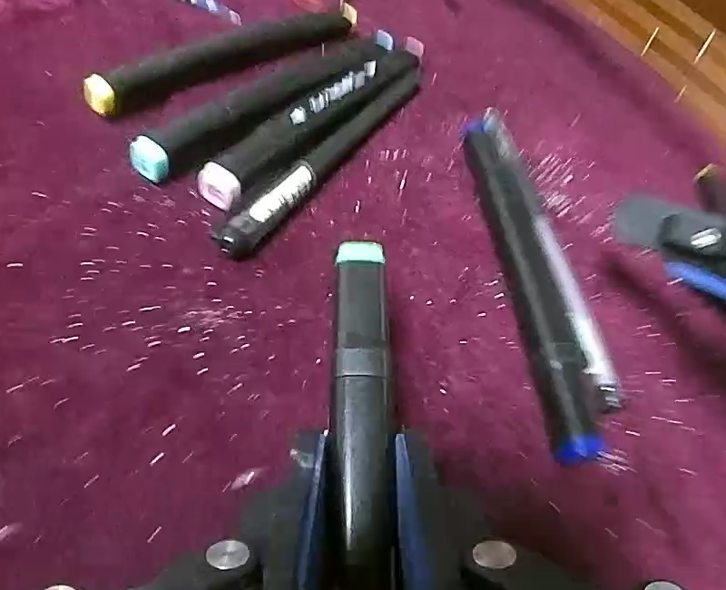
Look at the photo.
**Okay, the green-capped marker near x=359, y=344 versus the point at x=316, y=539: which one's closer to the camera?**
The point at x=316, y=539

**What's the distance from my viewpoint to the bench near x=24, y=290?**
0.144 meters

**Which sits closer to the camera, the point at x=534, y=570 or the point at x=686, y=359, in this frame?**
The point at x=534, y=570

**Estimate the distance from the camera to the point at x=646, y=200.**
0.175 meters

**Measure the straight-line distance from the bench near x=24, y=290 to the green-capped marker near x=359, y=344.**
0.101 meters

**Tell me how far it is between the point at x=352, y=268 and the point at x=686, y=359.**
0.144 meters

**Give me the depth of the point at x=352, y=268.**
0.148 meters

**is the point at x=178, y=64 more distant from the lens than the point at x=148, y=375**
Yes

